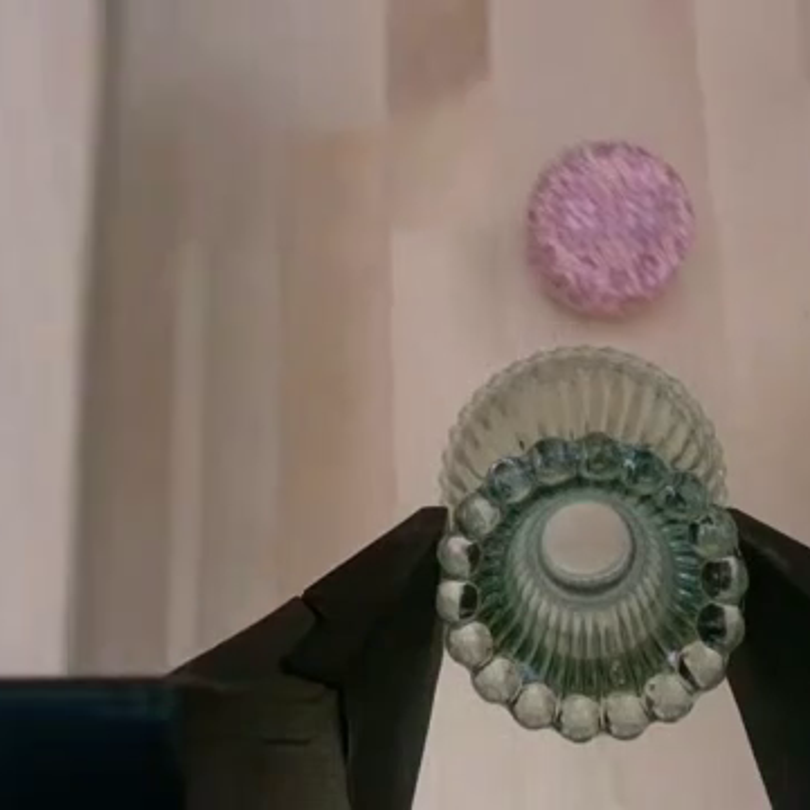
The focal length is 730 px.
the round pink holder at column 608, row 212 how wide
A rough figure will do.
62 mm

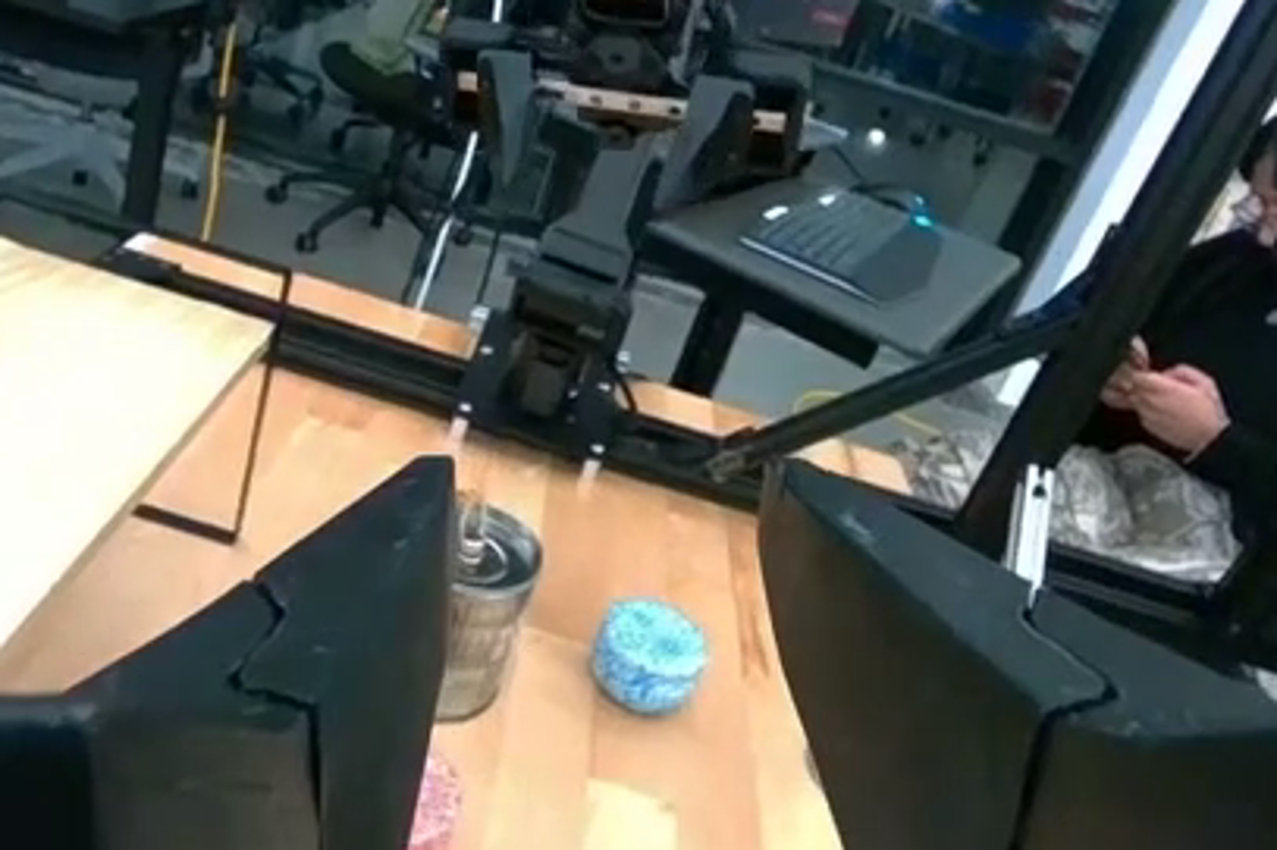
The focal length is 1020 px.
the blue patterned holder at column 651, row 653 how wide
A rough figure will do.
56 mm

